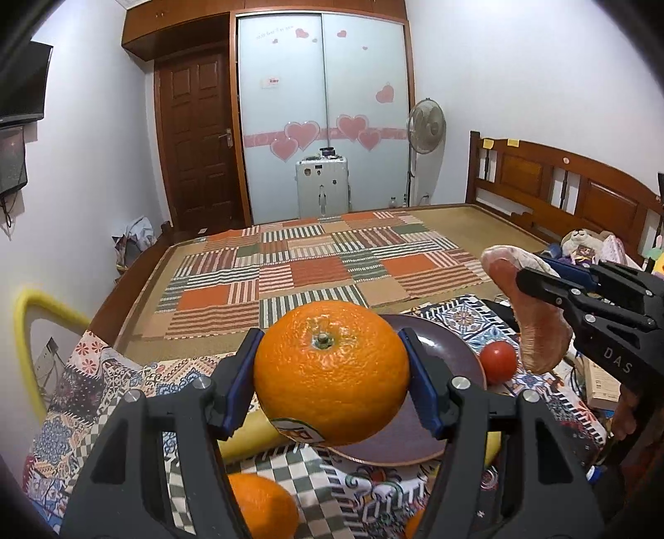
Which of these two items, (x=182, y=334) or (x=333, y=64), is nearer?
(x=182, y=334)

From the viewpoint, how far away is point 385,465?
0.485 feet

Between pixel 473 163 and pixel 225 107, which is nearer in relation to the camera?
pixel 473 163

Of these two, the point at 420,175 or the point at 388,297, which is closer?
the point at 388,297

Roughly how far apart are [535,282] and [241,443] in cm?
25.3

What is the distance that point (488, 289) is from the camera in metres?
0.690

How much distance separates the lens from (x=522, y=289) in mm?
138

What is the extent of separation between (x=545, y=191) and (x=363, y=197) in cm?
151.6

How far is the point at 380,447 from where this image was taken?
0.562ft

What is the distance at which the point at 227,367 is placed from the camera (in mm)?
82

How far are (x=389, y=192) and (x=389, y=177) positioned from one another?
13.9cm

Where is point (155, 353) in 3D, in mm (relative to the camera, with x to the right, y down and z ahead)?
(-453, 222, 509)

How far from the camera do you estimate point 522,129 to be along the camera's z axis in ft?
3.186

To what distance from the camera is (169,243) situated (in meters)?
1.120

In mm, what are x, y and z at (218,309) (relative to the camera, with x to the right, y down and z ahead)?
(-328, 122, 677)

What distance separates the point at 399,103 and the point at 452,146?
0.662m

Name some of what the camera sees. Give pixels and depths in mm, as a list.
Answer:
- striped patchwork mat (316, 265): 876 mm
- large orange (332, 373): 74 mm
- wooden bed (540, 174): 940 mm

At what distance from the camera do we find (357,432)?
0.235 ft
